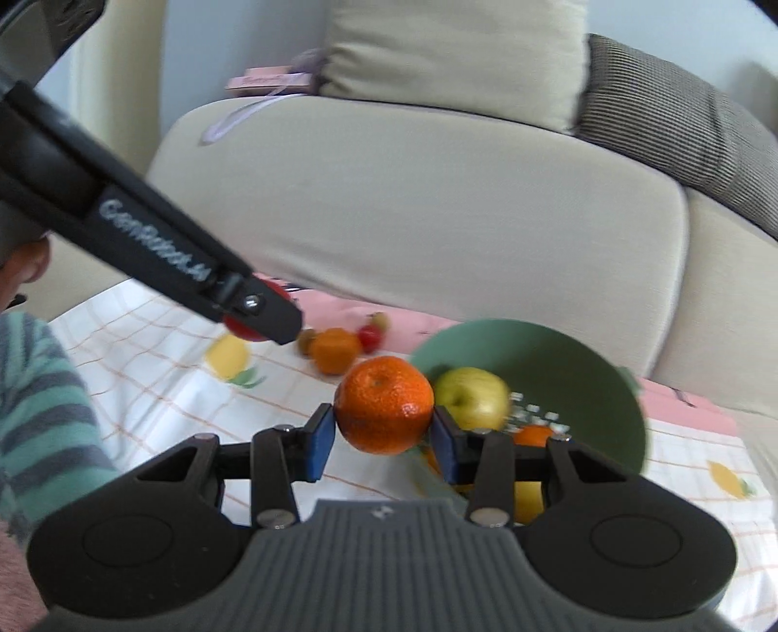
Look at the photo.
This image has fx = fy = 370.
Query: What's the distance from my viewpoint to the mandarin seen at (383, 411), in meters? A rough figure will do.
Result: 0.13m.
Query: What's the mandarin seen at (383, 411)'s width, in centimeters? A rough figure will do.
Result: 4cm.
